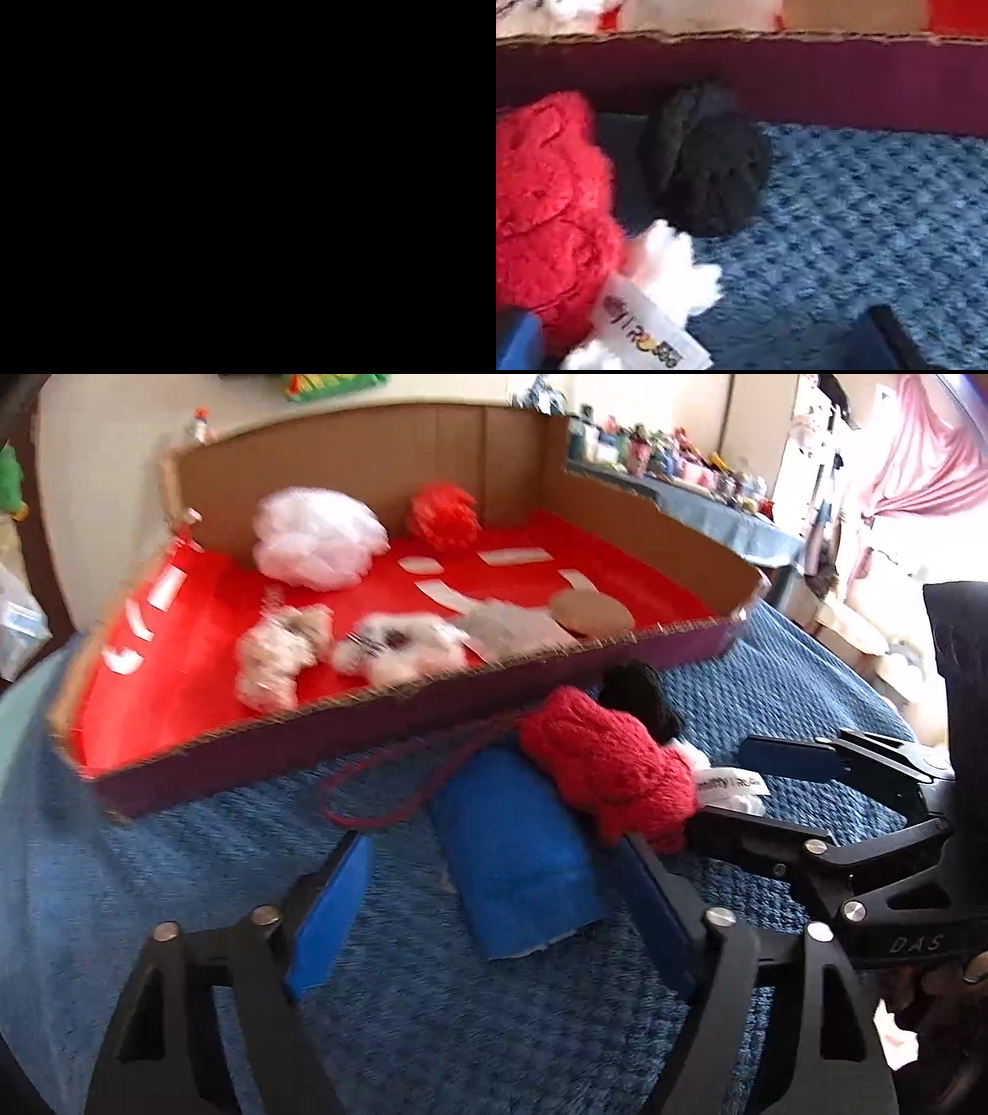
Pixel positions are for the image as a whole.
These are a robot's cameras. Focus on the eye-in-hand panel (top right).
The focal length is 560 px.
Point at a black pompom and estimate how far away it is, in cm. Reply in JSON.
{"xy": [709, 167], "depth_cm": 13.6}
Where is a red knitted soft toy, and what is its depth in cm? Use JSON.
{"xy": [545, 218], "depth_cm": 12.3}
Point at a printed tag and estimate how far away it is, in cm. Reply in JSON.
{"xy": [644, 350], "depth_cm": 10.5}
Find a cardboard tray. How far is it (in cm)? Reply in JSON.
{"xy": [692, 69], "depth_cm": 15.0}
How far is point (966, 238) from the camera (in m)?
0.131
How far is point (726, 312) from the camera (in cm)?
13.1
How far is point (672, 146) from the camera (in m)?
0.135
